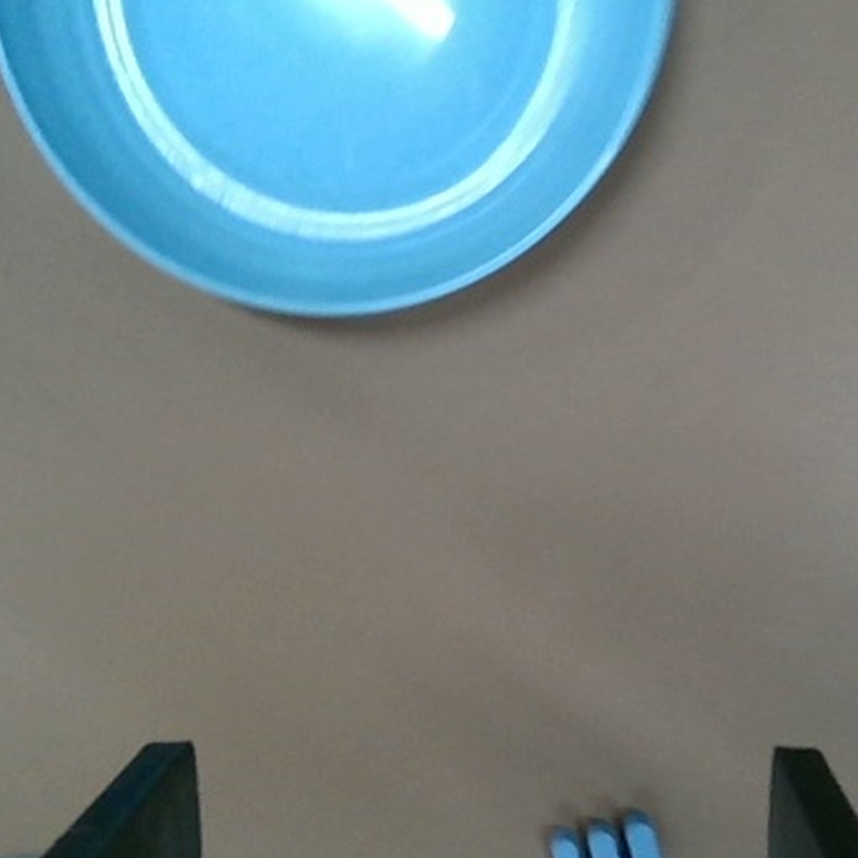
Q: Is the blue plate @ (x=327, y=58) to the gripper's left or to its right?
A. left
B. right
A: A. left
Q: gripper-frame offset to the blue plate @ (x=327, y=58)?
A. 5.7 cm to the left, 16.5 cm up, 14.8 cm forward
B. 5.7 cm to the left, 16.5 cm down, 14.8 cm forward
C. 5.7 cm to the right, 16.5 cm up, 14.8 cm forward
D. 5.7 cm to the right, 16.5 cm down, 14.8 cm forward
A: A. 5.7 cm to the left, 16.5 cm up, 14.8 cm forward
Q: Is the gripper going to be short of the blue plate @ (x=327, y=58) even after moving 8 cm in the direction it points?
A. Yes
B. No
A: A. Yes
